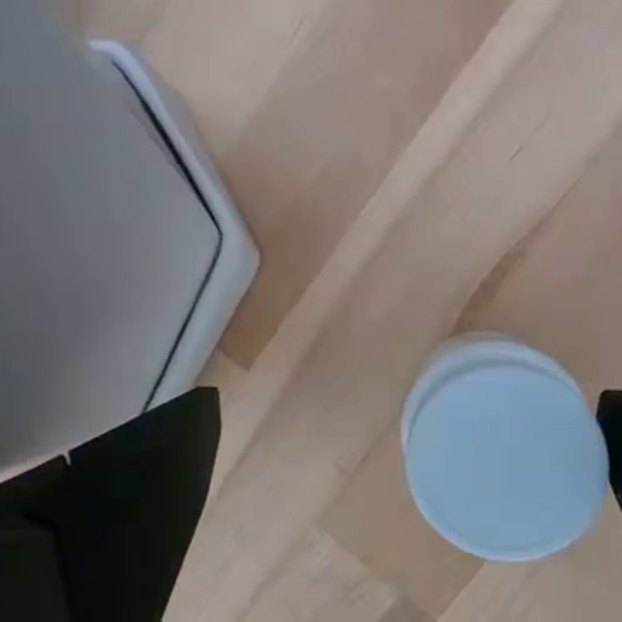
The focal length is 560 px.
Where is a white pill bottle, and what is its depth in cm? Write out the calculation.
Location: (503, 444)
Endpoints: (503, 337), (503, 560)
Size in the image = 560 − 337 = 223 px
Physical size ≈ 4.1 cm
Depth = focal length × physical size ÷ size in the image = 560 × 4.1 ÷ 223 = 10.3 cm
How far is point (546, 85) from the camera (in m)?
0.16
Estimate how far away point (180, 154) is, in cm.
15.7
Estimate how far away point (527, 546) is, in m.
0.10
